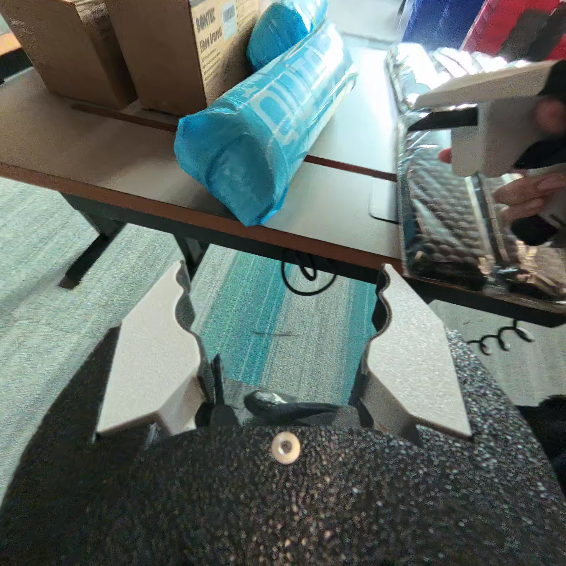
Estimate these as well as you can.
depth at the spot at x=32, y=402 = 859 millimeters
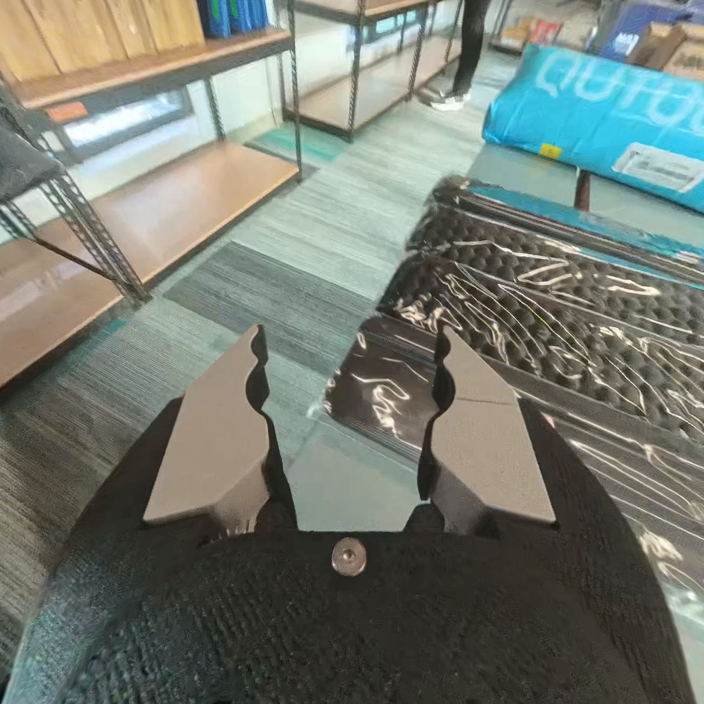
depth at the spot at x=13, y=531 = 790 millimeters
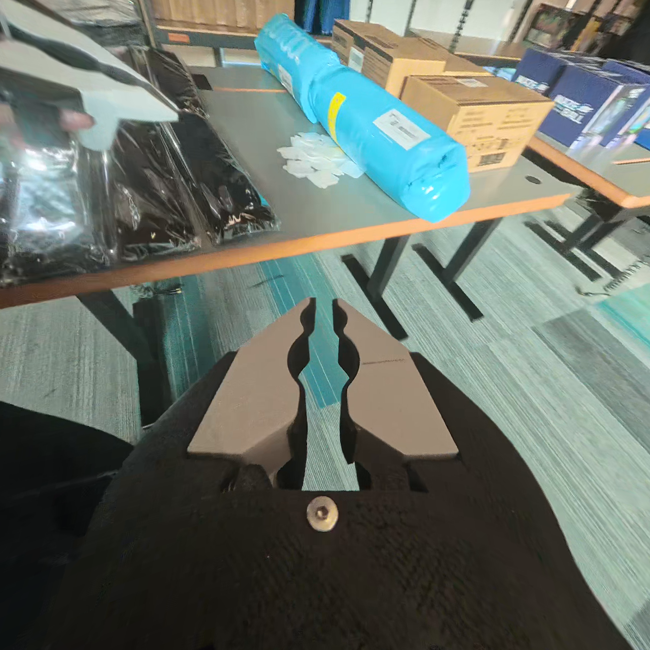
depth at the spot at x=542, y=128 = 943 millimeters
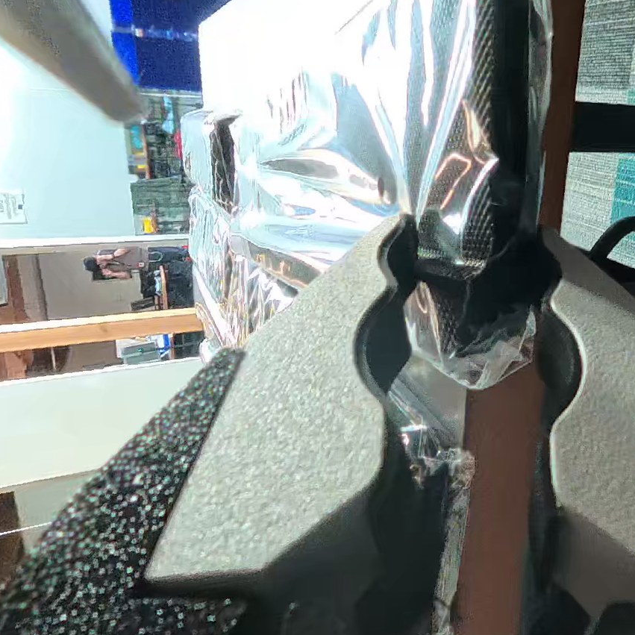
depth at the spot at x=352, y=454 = 79 millimeters
